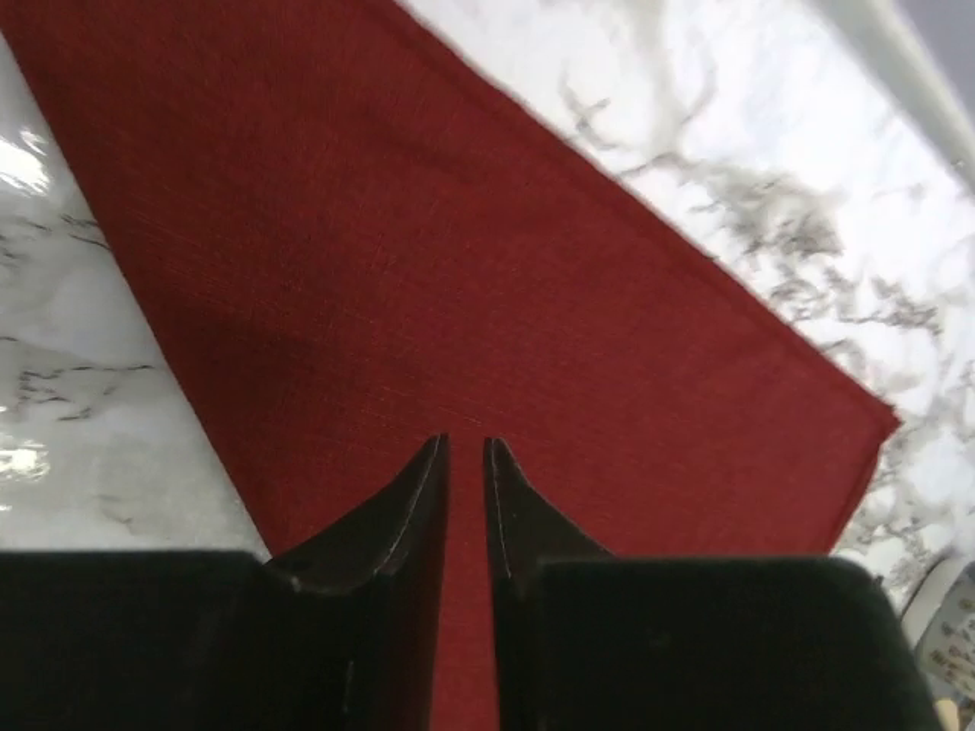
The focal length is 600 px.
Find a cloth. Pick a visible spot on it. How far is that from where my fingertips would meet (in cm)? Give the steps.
Where the fingertips would meet: at (465, 448), depth ≈ 14.9 cm
Cloth: at (370, 262), depth ≈ 17.4 cm
Ahead = object depth − fingertip depth = 17.4 − 14.9 = 2.5 cm
Right of the fingertips ≈ -2.9 cm
Down from the fingertips ≈ -5.1 cm
Distance = √(ahead² + right² + down²) = √(2.5² + (-2.9)² + (-5.1)²) = 6.4 cm
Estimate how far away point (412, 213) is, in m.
0.176
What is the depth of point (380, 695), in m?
0.066
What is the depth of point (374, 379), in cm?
18.5
